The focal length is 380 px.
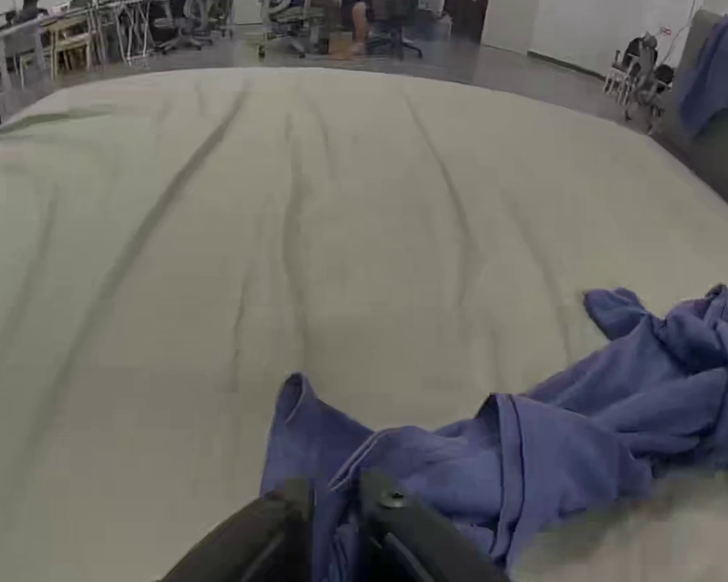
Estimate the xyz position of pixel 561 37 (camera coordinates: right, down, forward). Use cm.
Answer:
(371.3, -464.5, 548.5)

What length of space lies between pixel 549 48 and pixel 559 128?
7.030 metres

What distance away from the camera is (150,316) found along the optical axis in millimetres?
279

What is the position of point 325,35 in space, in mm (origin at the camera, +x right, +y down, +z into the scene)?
(-318, -2482, 3187)

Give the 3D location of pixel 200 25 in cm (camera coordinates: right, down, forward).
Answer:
(-176.3, -305.3, 340.2)

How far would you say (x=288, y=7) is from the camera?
284.0cm

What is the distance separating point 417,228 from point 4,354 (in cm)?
42.0

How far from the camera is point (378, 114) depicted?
2.129 ft

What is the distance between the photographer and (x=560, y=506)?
5.54 inches

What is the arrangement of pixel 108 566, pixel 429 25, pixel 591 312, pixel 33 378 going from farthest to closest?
pixel 429 25, pixel 591 312, pixel 33 378, pixel 108 566

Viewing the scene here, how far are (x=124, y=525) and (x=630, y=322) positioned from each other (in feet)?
1.462

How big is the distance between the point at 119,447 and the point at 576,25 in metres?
8.212

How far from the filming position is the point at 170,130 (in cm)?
54.1

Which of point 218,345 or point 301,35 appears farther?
point 301,35

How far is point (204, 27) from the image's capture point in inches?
137.12

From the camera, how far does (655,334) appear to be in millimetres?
261

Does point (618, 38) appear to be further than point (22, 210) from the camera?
Yes

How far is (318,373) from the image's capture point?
0.264 meters

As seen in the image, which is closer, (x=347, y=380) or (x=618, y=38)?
(x=347, y=380)

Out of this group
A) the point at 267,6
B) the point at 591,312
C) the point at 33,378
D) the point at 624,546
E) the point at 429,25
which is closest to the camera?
the point at 624,546

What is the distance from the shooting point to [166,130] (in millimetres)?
539

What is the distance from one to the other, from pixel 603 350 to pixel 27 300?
52.2 cm

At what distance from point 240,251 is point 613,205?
1.834ft
